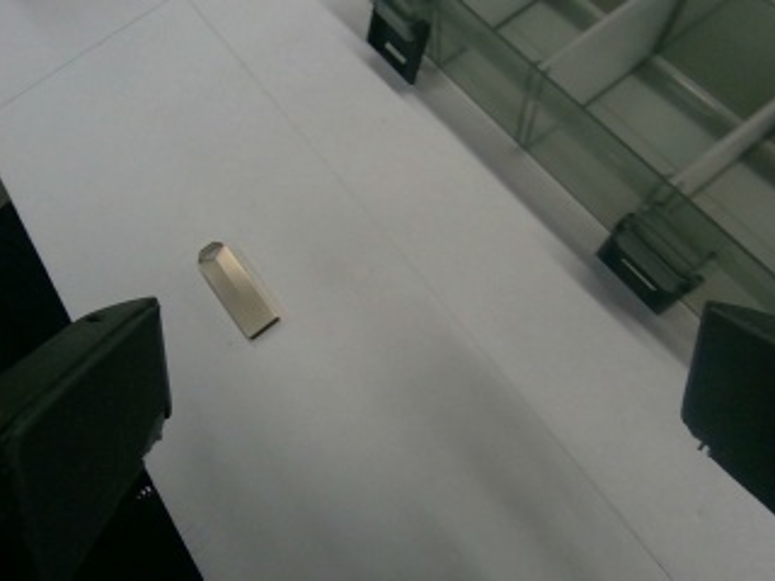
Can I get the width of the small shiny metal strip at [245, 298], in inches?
0.5 in
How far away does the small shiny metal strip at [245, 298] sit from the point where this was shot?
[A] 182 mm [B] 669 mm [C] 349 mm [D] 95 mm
A
